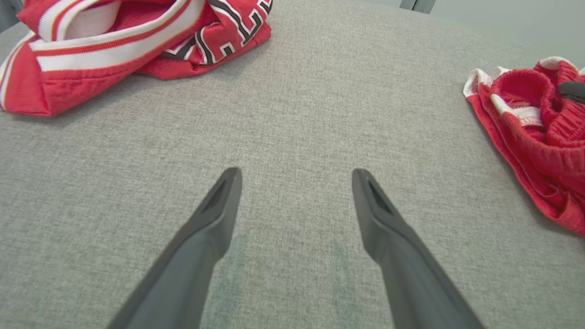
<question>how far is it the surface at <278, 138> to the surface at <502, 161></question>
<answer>15.3 cm.</answer>
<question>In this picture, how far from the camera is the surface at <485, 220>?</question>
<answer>15.7 cm.</answer>
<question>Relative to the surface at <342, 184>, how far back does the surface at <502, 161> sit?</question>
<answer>2.8 cm.</answer>
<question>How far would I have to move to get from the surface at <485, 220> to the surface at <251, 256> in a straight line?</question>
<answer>13.3 cm.</answer>
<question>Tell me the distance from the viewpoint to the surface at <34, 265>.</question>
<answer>11.6 cm.</answer>
